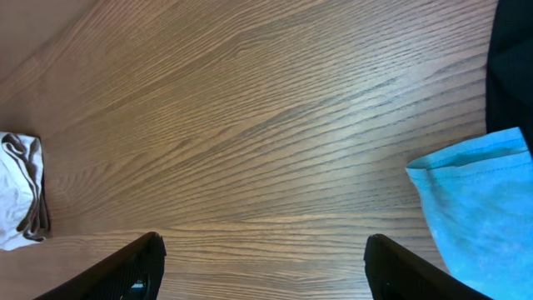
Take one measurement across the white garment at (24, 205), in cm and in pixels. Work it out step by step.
Actual size ≈ 24.0 cm
Opposite edges: (24, 135), (24, 245)
Apparent size = 245 - 135 = 110 px
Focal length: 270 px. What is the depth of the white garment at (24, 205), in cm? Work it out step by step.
Distance from the camera = focal length · actual size / apparent size = 270 · 24.0 / 110 = 58.9 cm
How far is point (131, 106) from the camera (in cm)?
41.9
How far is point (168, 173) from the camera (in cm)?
39.7
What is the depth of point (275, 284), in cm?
33.3
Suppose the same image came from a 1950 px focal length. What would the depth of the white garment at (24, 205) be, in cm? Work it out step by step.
Distance from the camera = focal length · actual size / apparent size = 1950 · 24.0 / 110 = 425.5 cm
